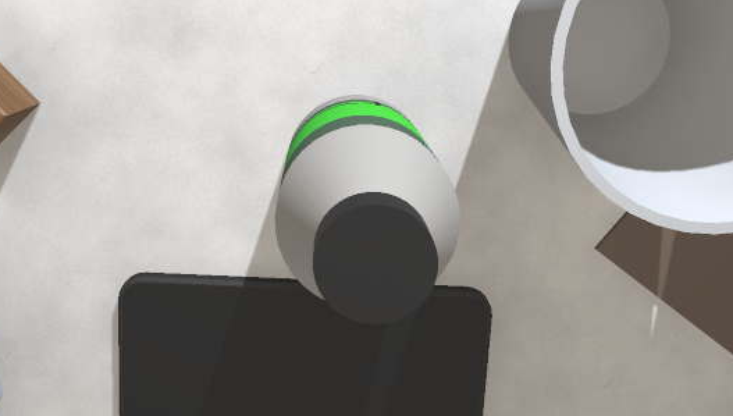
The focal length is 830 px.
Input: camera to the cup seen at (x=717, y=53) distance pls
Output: 28.1 centimeters.
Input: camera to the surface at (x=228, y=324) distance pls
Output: 32.4 centimeters.
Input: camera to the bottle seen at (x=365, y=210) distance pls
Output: 19.6 centimeters.
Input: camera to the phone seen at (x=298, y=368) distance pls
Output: 33.0 centimeters.
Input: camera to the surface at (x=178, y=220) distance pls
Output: 32.0 centimeters.
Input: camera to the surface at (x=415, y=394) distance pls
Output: 33.5 centimeters.
